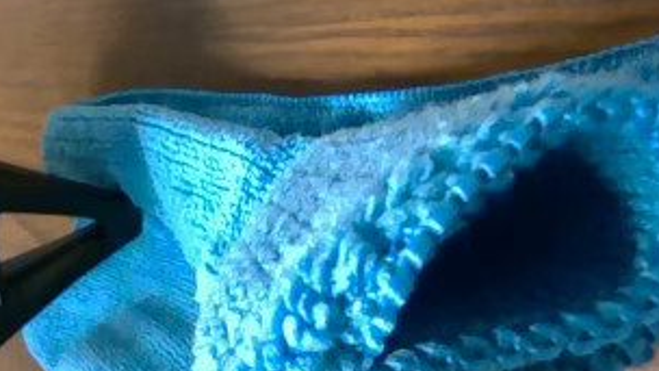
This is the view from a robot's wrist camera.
the point at (345, 7) vs the point at (608, 22), which is further away
Tell me briefly.
The point at (345, 7), by depth.
distance camera the point at (126, 48)
Answer in centimeters. Tell me briefly.
It's 30.0 centimetres away.
How much farther off is the point at (200, 53) than the point at (432, 81), in centimeters? Tell me briefly.
The point at (200, 53) sits 6.9 centimetres further back.
The point at (651, 40) — depth, in centimeters? Tell me briefly.
That's 15.9 centimetres.
